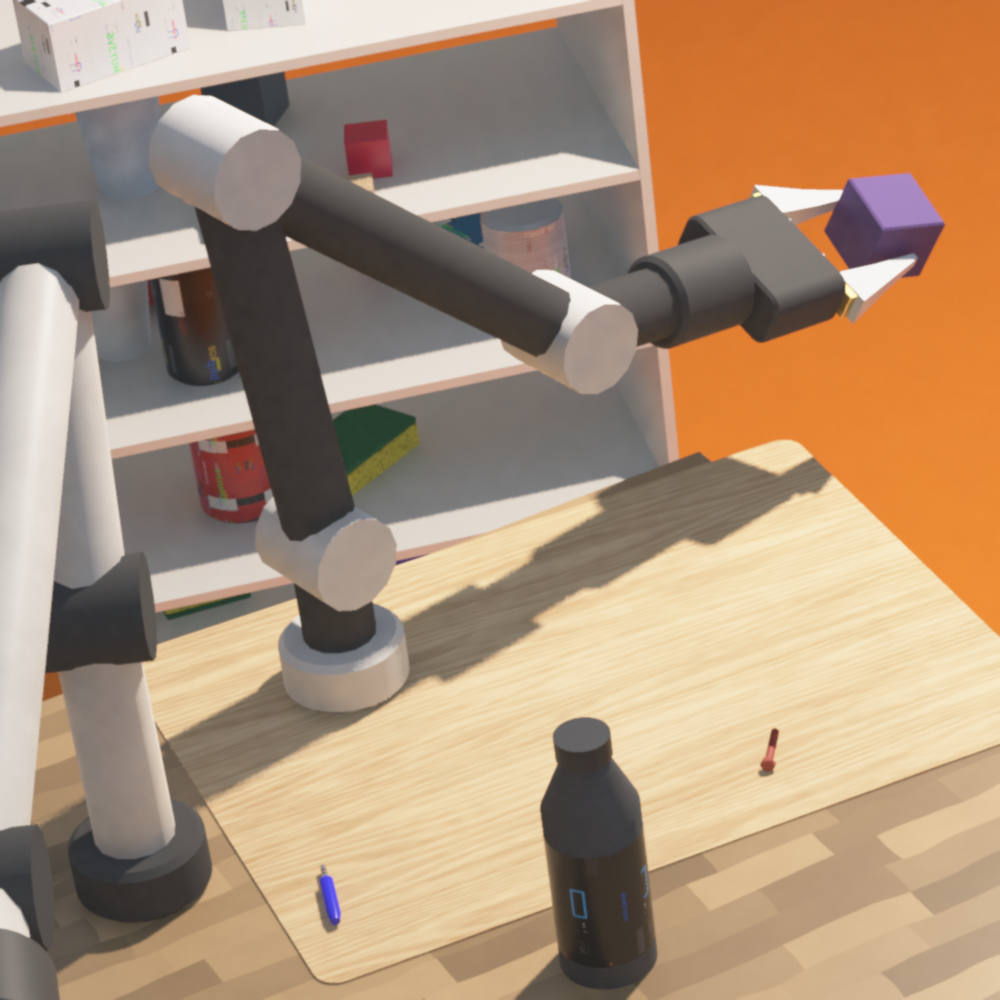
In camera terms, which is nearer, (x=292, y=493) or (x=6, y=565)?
(x=6, y=565)

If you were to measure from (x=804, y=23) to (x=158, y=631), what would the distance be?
1751 millimetres

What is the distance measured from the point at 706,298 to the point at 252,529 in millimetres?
1197

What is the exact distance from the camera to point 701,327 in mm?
2200

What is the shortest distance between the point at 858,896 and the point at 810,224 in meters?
2.534

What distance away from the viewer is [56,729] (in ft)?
7.075

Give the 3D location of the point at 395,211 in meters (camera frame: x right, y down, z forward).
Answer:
(-0.059, -0.162, 2.030)

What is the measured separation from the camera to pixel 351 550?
6.834 feet

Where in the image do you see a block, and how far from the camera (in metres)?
(883, 222), 2.286 metres

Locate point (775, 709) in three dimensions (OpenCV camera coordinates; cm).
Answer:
(16.0, 12.2, 209.2)

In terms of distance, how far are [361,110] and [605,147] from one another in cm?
25.1

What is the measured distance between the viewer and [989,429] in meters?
3.973

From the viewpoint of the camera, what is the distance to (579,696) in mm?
2124

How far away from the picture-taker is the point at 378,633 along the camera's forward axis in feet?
7.021

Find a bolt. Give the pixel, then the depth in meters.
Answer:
(770,751), 2.048 meters

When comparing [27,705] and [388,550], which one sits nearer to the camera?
[27,705]

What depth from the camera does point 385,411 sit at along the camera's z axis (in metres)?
3.416

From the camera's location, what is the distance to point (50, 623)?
1.894m

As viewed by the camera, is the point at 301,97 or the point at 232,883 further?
the point at 301,97
